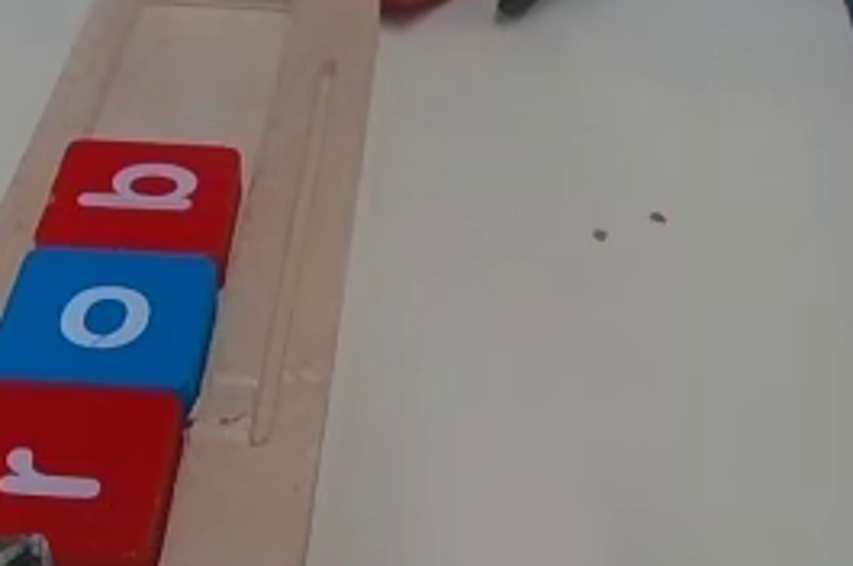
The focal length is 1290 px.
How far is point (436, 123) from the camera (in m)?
0.28
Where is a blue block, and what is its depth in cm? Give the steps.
Position in the image: (98, 319)
Endpoints: (12, 305), (210, 331)
Size in pixels = √((210 − 12)² + (331 − 305)²) = 200 px
True size ≈ 3.5 cm
Depth = focal length × true size / size in pixels = 1290 × 3.5 / 200 = 22.6 cm
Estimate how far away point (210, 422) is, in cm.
21.5
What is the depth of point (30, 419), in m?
0.21
